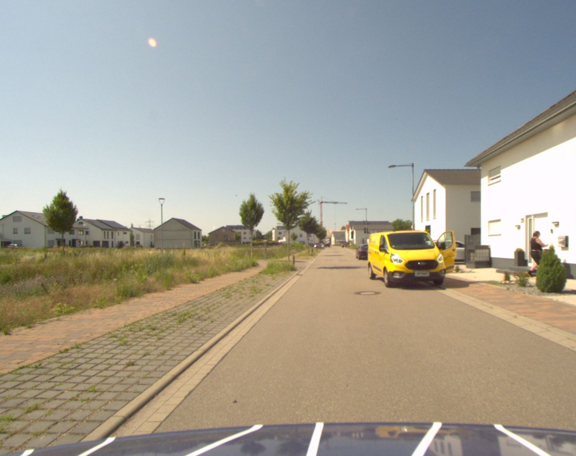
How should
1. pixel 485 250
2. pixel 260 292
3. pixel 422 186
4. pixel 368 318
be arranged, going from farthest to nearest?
pixel 422 186 > pixel 485 250 > pixel 260 292 > pixel 368 318

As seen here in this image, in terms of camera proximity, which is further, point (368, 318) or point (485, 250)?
point (485, 250)

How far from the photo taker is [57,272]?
21234 millimetres

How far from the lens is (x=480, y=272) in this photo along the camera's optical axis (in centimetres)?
1568

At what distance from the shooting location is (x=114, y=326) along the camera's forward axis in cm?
721

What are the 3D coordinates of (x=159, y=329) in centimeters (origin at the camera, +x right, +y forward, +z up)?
(-249, 704, -200)

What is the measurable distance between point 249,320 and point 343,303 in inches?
118

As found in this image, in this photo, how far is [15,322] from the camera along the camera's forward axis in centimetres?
671

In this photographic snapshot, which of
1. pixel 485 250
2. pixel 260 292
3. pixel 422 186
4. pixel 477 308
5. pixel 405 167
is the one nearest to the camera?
pixel 477 308

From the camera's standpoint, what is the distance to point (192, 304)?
9.87m

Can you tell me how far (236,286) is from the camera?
13.8 meters

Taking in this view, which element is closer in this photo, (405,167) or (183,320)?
(183,320)

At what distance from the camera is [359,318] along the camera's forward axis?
24.7 ft

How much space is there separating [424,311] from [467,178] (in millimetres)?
20669

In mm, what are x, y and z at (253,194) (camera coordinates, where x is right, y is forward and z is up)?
(-2934, 32336, 2989)

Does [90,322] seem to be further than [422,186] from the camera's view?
No

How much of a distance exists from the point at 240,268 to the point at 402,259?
11.0 meters

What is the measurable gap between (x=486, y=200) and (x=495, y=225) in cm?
164

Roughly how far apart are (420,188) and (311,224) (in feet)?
53.0

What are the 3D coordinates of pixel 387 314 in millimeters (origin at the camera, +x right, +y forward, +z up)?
(2361, 7813, -2006)

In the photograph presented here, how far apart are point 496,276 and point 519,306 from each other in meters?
6.93

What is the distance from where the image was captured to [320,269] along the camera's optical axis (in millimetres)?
22235

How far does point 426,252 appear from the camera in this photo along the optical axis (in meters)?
11.2
